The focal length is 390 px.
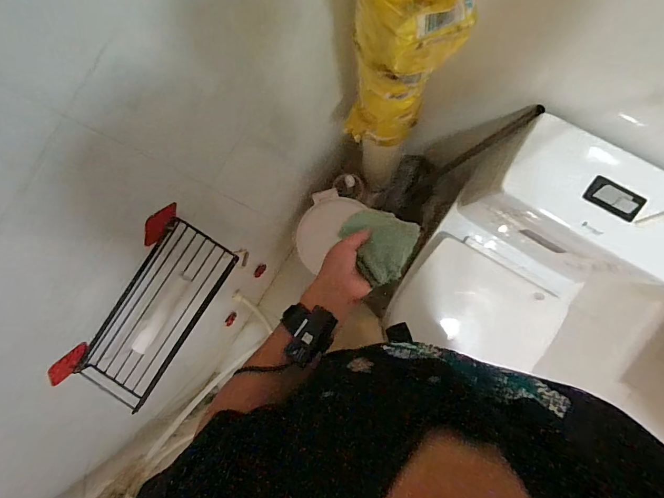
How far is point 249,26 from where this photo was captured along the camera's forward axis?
49.9cm

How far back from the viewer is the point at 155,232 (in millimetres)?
528

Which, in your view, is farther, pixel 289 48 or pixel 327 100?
pixel 327 100

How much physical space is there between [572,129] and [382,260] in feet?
1.411

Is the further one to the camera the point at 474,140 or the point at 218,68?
the point at 474,140

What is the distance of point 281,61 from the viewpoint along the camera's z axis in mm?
596

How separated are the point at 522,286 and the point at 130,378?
85.3 centimetres

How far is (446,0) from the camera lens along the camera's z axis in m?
0.387

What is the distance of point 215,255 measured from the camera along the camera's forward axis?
0.592 metres

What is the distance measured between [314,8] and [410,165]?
77.2 cm

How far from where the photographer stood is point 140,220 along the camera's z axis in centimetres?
49.1

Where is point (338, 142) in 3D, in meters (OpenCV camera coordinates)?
(0.014, -0.293, 1.080)

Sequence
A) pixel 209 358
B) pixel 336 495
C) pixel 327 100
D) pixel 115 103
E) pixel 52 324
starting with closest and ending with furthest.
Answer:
pixel 336 495
pixel 115 103
pixel 52 324
pixel 327 100
pixel 209 358

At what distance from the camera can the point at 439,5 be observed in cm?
39.2

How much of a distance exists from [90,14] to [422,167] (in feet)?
3.678

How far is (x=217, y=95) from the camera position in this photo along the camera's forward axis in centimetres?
51.4

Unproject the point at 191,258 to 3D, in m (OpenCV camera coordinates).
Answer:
(-0.226, 0.016, 0.605)

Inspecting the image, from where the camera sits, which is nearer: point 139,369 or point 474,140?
point 139,369

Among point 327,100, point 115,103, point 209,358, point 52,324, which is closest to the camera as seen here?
point 115,103

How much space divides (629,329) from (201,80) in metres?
1.616

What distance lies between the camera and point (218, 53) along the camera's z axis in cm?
48.1

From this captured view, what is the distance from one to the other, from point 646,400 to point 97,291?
1.720 m

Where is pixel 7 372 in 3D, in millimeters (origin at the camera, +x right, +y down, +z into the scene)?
(-396, 151, 441)
